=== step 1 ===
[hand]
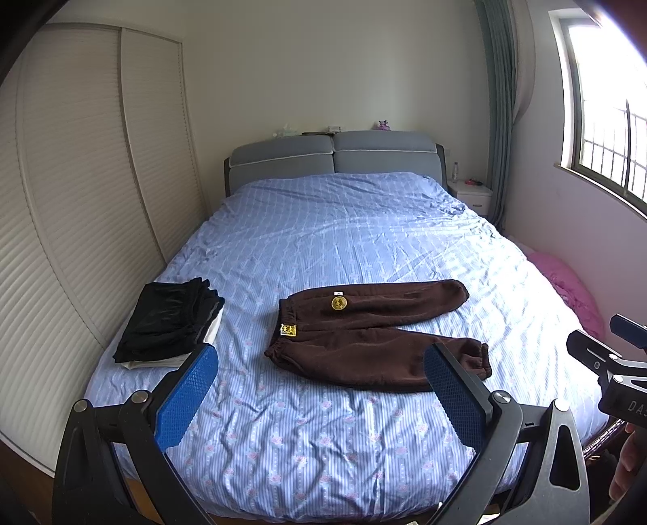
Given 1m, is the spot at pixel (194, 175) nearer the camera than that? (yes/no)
No.
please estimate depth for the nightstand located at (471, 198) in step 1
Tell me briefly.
Approximately 1.90m.
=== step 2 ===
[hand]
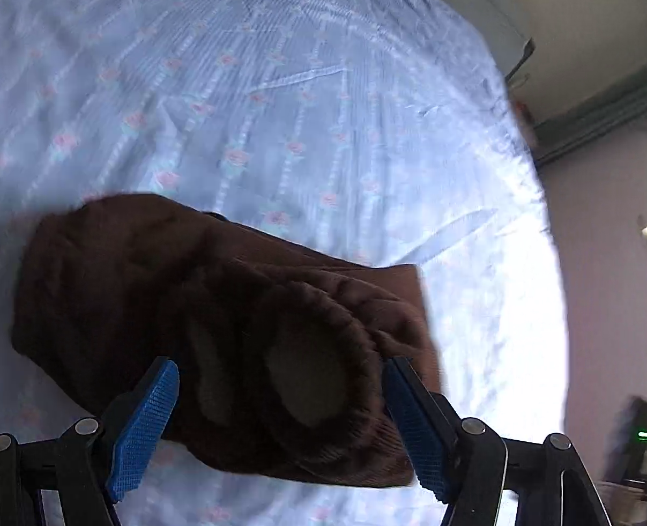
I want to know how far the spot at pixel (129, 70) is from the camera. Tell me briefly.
The camera is 0.25m from the spot at pixel (129, 70).
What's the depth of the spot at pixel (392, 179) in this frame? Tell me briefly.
Estimated at 0.41m.
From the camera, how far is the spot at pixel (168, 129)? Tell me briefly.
It's about 0.26m away.
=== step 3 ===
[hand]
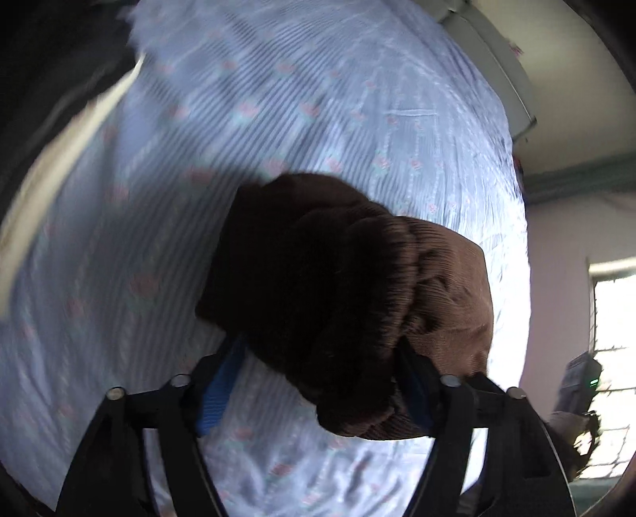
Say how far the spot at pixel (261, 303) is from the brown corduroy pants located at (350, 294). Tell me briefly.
Estimated: 0.06m.
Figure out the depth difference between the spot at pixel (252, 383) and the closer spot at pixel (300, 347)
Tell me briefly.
0.05m.
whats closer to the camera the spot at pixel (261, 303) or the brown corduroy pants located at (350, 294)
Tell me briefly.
the brown corduroy pants located at (350, 294)
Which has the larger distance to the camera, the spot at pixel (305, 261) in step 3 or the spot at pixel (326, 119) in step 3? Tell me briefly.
It would be the spot at pixel (326, 119) in step 3.
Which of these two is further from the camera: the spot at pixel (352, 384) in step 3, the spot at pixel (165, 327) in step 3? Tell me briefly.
The spot at pixel (165, 327) in step 3, it's more distant.
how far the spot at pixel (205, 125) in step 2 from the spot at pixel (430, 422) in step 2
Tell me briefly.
Somewhere around 0.30m.
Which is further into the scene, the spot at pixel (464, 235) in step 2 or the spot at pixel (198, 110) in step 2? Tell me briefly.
The spot at pixel (464, 235) in step 2 is further away.
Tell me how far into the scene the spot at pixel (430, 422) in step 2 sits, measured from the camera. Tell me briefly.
0.08m, roughly.
